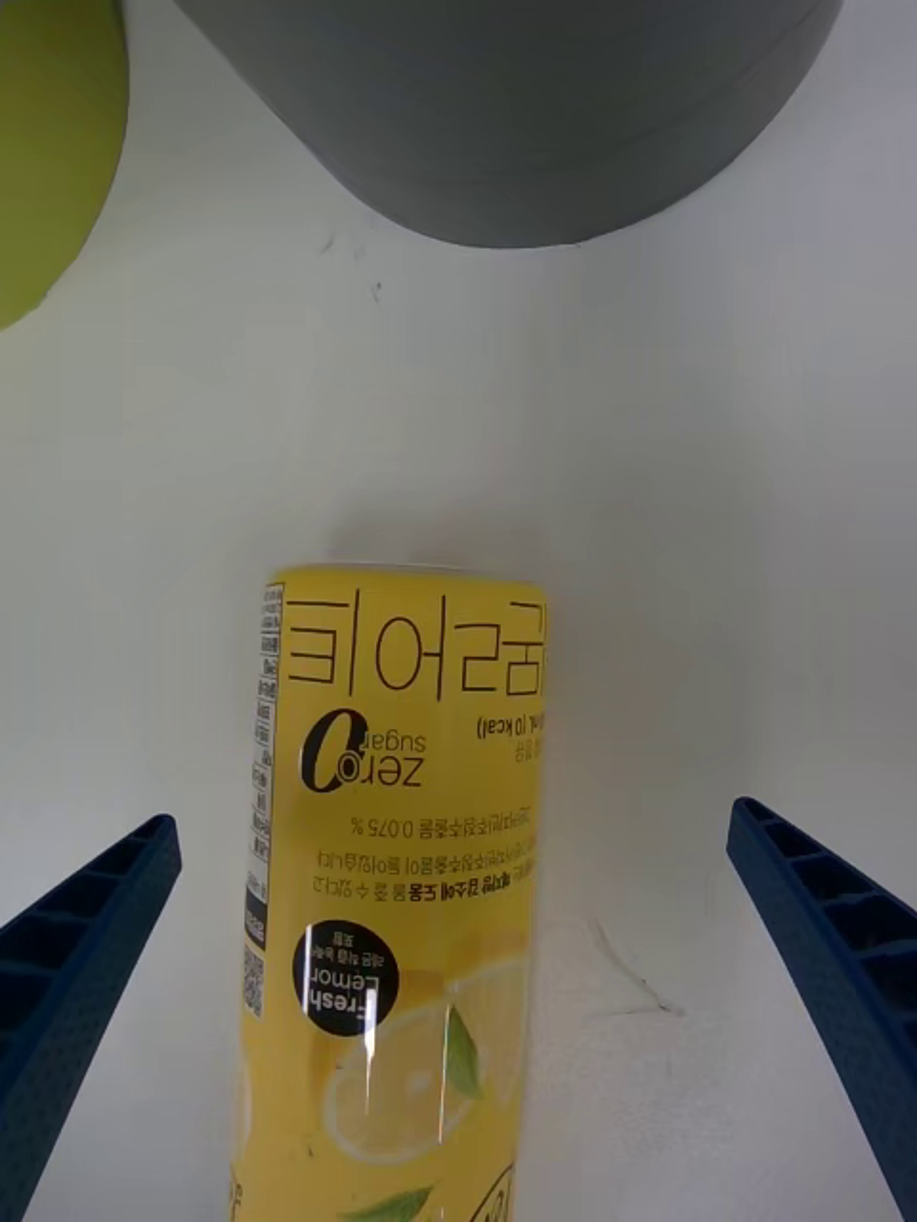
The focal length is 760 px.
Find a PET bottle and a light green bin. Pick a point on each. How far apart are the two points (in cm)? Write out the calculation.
PET bottle: at (392, 898), depth ≈ 14.0 cm
Light green bin: at (48, 144), depth ≈ 20.9 cm
Difference across the image ≈ 21.2 cm
Depth difference = 20.9 - 14.0 = 6.9 cm
Distance = √(difference across the image² + depth difference²) = √(21.2² + 6.9²) = 22.3 cm
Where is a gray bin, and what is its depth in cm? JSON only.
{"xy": [509, 105], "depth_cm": 13.9}
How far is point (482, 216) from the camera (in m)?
0.186
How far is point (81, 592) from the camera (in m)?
0.234
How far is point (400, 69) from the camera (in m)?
0.129
